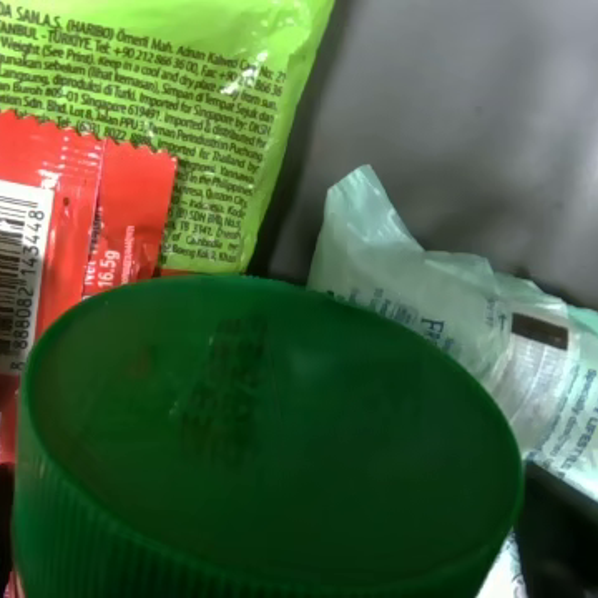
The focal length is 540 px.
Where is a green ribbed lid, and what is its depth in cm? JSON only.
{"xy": [269, 454], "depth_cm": 6.3}
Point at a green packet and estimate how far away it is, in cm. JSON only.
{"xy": [173, 75], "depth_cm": 8.8}
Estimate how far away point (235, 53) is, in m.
0.090
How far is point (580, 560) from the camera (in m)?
0.071
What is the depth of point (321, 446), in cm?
6.6
